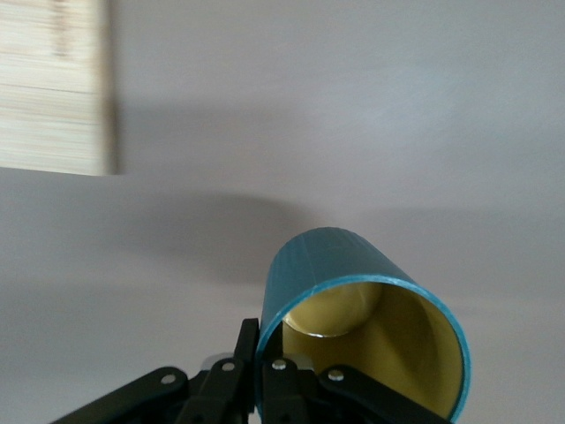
Measured from the camera, the cup at (367, 322) is 21.8 centimeters away.
The nearer to the camera, of point (309, 279) and point (197, 124), is point (309, 279).
Weighing point (154, 390) against point (184, 76) for camera distance, the nearer is point (154, 390).
The real-world distance between point (76, 166) and the cup at (367, 322) is approximately 24.3 centimeters.
Comparing point (200, 56) and point (150, 245), the more distant object is point (150, 245).
Straight-line distance, point (200, 56) to point (197, 124): 5.0 centimeters.
Point (76, 166) lies at roughly 26.2 centimeters from the camera.
